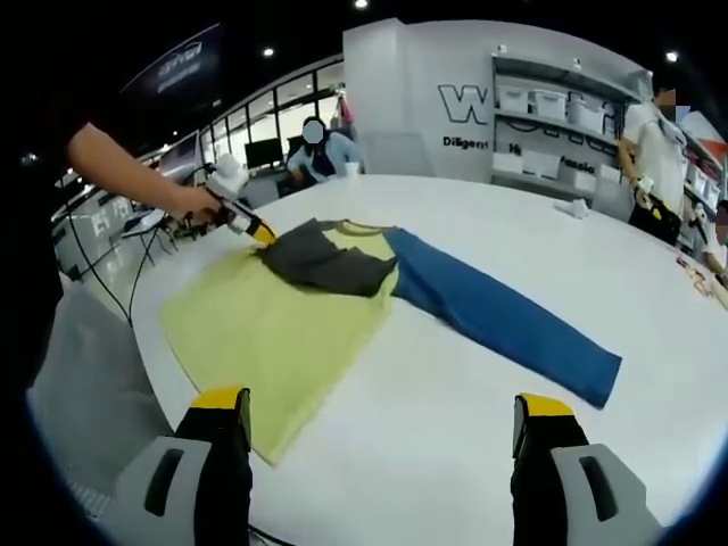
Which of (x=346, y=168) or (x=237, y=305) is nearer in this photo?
(x=237, y=305)

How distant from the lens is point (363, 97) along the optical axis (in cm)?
217.5

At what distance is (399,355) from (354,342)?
0.049m

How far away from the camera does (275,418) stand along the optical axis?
0.556 ft

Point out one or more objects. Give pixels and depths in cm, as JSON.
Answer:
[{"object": "shirt", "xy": [272, 329], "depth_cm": 26.3}]

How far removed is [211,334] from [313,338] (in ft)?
0.489

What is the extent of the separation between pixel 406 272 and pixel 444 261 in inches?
2.68

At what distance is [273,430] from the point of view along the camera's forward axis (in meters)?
0.160

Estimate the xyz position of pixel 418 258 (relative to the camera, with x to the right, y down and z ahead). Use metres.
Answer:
(0.063, -0.041, 0.371)

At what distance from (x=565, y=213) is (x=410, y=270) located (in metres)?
0.699

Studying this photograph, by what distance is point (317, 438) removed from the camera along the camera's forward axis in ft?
0.515

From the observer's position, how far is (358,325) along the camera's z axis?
26.3 cm

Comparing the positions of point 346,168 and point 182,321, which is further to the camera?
point 346,168

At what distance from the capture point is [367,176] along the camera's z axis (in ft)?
3.695

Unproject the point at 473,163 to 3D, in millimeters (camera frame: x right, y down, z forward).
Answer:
(1042, -1318, 2222)

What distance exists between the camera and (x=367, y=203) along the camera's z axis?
0.686 meters

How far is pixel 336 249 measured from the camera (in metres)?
0.404

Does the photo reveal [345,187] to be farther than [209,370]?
Yes
